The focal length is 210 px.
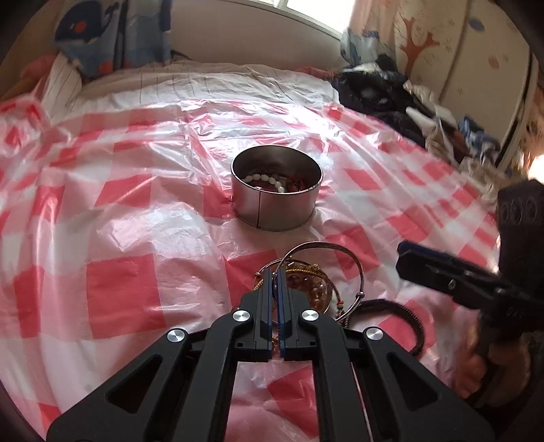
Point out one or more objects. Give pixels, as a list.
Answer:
- thin silver bangle (326, 250)
- round metal tin (276, 190)

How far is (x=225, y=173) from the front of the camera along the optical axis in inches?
10.28

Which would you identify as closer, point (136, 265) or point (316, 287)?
point (136, 265)

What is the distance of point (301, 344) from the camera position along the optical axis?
6.5 centimetres

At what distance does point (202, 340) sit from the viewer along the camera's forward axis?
0.229ft

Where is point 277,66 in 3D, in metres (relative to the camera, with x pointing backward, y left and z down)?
(-0.942, -0.042, -0.870)

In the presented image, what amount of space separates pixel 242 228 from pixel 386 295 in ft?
0.536

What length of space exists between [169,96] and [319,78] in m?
0.872

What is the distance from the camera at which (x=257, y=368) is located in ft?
0.381

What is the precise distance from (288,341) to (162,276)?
0.101 meters

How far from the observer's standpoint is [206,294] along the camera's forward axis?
0.137 m

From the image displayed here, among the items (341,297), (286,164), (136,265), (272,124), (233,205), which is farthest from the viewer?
(272,124)

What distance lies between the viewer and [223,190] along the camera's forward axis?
9.41 inches

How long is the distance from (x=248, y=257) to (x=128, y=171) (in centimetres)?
16.4

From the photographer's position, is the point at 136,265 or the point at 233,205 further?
the point at 233,205

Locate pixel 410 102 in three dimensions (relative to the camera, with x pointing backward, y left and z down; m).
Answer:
(-0.616, -0.576, -0.491)

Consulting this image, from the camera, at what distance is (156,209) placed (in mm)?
168

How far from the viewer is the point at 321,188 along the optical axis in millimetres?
270
